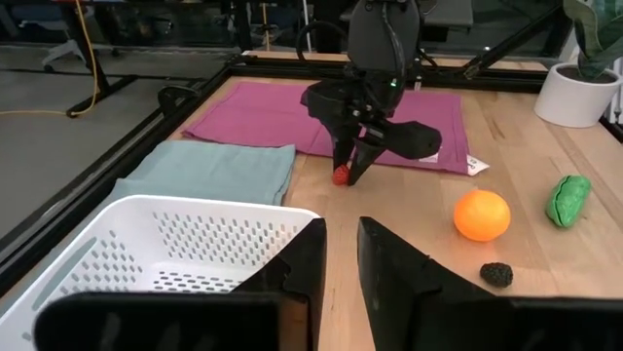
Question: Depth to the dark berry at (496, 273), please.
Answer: 29.3 centimeters

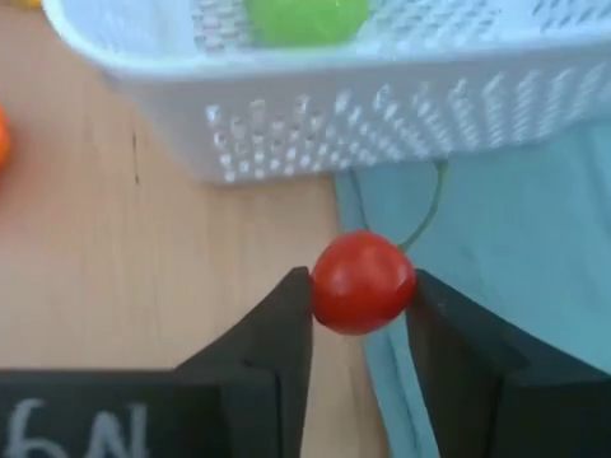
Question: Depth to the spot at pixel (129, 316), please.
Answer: 15.1 centimeters

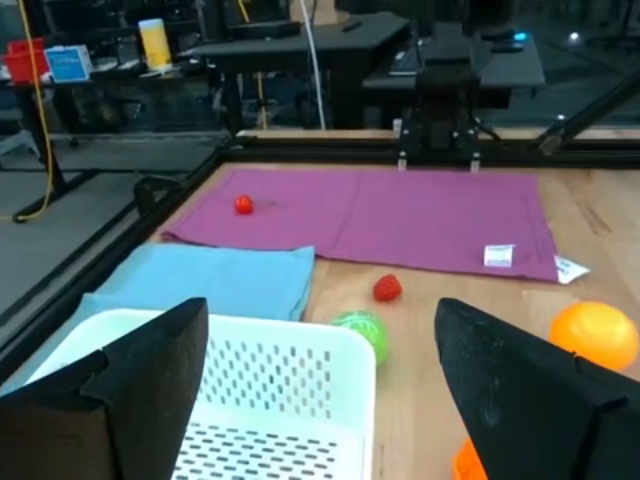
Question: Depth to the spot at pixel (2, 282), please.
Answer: 191.9 centimeters

